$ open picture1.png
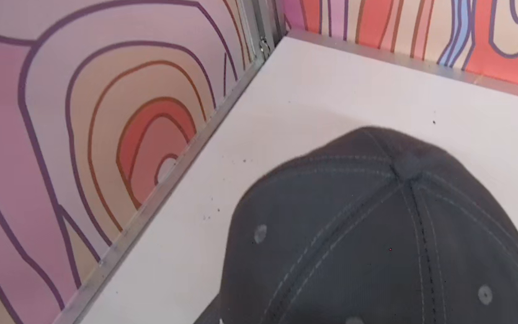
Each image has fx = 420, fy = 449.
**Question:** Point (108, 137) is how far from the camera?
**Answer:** In camera coordinates, point (108, 137) has a depth of 365 millimetres.

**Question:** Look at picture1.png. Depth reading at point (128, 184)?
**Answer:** Measured from the camera, point (128, 184) is 390 millimetres away.

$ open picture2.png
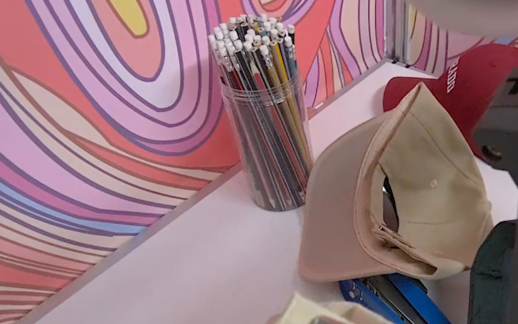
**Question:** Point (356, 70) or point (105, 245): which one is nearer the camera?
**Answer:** Looking at point (356, 70) and point (105, 245), what sits nearer the lens is point (105, 245).

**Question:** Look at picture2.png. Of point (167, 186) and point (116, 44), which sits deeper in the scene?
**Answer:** Between point (167, 186) and point (116, 44), the object deeper in the scene is point (167, 186).

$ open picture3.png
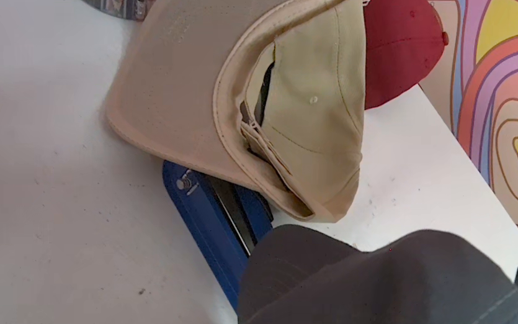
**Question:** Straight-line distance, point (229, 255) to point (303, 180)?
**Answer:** The actual distance between point (229, 255) and point (303, 180) is close to 108 millimetres.

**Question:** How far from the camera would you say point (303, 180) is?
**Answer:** Point (303, 180) is at a depth of 394 millimetres.

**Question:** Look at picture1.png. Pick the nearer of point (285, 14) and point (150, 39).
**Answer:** Of the two, point (285, 14) and point (150, 39), the one nearest the camera is point (150, 39).

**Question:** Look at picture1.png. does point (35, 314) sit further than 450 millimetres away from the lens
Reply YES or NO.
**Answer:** NO.

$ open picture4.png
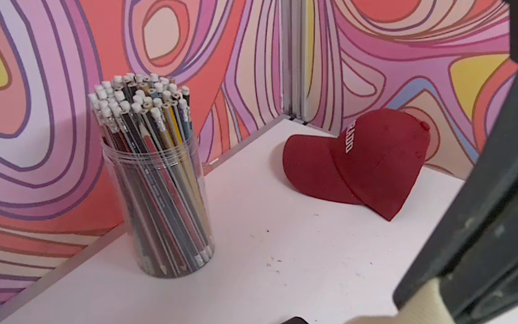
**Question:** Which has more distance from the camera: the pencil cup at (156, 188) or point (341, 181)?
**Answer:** When point (341, 181) and the pencil cup at (156, 188) are compared by camera distance, the farther is point (341, 181).

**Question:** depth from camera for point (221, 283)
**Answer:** Point (221, 283) sits 493 millimetres from the camera.

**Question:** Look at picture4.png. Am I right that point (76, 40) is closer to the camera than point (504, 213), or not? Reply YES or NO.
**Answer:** NO.

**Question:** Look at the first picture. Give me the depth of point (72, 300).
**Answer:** The estimated depth of point (72, 300) from the camera is 367 millimetres.

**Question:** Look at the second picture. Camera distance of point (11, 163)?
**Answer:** Point (11, 163) lies at roughly 468 millimetres from the camera.

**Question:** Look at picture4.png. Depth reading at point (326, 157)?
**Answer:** From the lens, point (326, 157) is about 631 millimetres away.

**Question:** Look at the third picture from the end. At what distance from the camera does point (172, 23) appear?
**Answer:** The photo places point (172, 23) at a depth of 533 millimetres.

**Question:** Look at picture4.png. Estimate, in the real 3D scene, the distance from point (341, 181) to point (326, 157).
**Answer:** Measured in 3D, the distance from point (341, 181) to point (326, 157) is 46 millimetres.

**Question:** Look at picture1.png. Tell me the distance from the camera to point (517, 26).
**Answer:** The camera's distance to point (517, 26) comes out to 367 millimetres.

